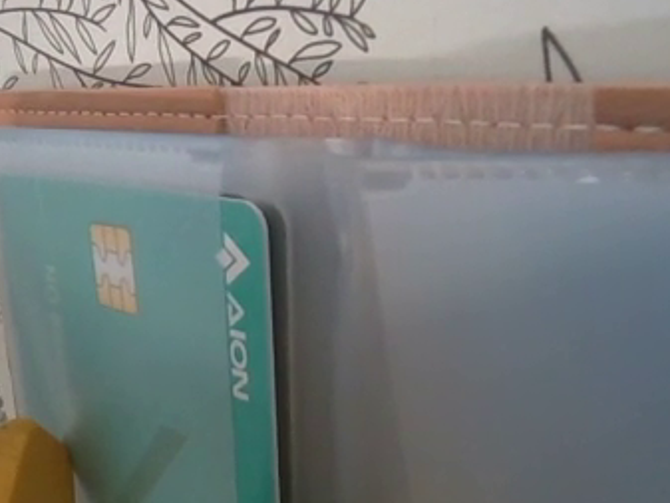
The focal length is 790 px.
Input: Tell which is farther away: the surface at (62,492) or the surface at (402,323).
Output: Probably the surface at (62,492).
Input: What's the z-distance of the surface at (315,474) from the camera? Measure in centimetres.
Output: It's about 9.0 cm away.
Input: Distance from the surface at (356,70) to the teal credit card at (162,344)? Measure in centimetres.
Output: I get 4.1 cm.
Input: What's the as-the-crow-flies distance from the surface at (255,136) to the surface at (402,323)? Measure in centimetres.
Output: About 2.7 cm.
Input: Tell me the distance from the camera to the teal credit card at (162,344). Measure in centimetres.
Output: About 9.7 cm from the camera.
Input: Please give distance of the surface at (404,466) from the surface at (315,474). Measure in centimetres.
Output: Somewhere around 1.3 cm.
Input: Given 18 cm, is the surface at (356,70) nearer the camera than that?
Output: yes
